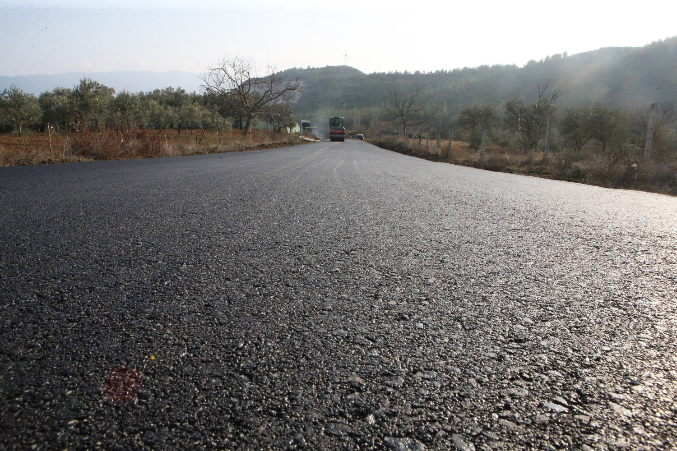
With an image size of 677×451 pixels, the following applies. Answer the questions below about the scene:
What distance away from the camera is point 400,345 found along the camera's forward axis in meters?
1.41

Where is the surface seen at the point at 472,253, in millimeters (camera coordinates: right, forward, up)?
(1011, 2682, -212)

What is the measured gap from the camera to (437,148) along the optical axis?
22.3m

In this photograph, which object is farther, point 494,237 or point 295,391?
point 494,237

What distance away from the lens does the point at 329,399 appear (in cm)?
110

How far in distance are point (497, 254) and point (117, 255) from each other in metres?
2.72

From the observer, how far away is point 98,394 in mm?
1088

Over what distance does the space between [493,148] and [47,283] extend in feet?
120

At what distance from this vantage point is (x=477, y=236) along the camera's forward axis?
10.5 ft

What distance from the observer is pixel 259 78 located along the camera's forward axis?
32750 millimetres

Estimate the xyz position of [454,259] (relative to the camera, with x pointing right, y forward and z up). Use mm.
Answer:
(825, 2529, -242)

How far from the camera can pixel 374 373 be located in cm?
123

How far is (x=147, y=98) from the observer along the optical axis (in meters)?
60.1

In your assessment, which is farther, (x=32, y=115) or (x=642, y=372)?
(x=32, y=115)

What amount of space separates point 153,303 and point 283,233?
1.51m

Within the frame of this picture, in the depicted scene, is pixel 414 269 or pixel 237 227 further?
pixel 237 227

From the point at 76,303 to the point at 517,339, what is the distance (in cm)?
201

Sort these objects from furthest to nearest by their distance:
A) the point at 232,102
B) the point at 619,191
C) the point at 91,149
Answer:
the point at 232,102, the point at 91,149, the point at 619,191

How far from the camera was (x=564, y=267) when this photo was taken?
243cm

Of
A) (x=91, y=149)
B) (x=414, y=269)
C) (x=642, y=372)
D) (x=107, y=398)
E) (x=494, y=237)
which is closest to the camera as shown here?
(x=107, y=398)

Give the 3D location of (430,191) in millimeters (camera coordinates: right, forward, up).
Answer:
(1592, 6141, 588)

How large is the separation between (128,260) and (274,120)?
143ft

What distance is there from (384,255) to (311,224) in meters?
1.12
